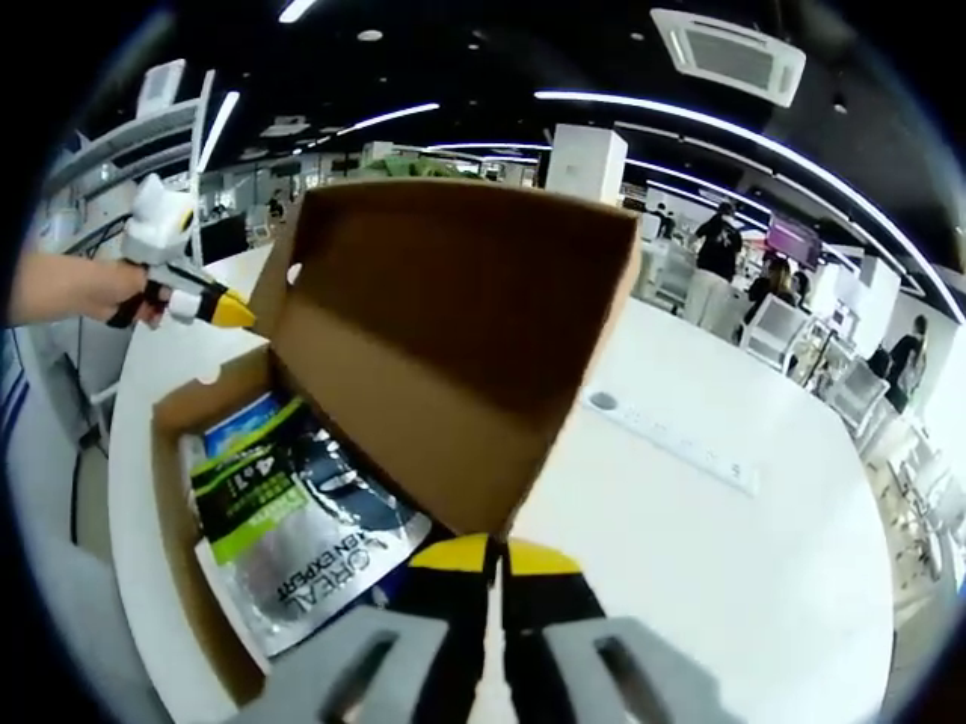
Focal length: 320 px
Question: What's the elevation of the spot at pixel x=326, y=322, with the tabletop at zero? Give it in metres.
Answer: 0.136m.

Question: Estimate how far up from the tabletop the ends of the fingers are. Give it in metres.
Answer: 0.117m.

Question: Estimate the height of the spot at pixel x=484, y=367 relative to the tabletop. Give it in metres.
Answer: 0.153m.

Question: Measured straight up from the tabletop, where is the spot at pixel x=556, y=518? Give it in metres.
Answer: 0.000m.

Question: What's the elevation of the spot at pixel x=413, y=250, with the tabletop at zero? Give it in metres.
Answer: 0.193m.

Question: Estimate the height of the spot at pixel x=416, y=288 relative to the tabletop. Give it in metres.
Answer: 0.174m.

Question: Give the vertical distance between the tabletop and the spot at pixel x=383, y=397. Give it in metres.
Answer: 0.118m.

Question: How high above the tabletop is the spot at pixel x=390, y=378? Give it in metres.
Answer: 0.128m.

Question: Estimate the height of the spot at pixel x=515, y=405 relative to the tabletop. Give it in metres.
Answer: 0.145m.

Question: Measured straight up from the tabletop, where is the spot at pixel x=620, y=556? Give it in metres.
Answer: 0.000m.

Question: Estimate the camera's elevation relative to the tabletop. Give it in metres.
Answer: 0.234m.

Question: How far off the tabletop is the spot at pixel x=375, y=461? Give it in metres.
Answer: 0.084m.

